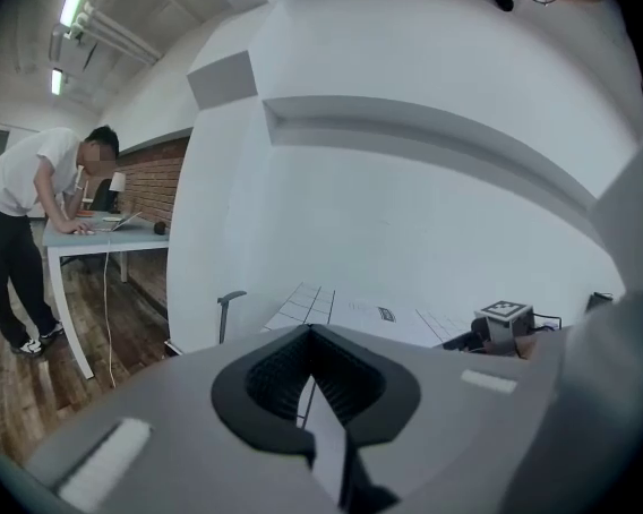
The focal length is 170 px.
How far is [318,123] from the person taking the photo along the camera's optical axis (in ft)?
2.13

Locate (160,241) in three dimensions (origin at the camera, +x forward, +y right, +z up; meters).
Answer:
(0.728, -0.894, 0.072)

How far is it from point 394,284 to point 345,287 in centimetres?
19.9

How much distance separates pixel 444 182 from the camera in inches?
22.57

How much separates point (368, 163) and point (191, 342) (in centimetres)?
123.7

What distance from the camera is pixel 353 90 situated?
18.04 inches

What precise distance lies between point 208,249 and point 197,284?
0.19 meters

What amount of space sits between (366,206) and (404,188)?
17.3 cm

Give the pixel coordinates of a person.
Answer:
(33,189)

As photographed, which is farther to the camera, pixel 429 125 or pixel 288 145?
pixel 288 145

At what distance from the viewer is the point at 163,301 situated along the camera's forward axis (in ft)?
3.47

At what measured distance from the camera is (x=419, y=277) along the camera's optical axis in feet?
2.11

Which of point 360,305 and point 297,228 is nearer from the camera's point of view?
point 360,305

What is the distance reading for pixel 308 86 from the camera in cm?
49.1

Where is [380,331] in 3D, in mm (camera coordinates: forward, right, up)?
(380, 141, -176)

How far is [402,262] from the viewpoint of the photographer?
0.65 metres

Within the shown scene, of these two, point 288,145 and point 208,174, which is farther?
point 288,145

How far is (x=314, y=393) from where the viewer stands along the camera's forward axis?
0.18 metres
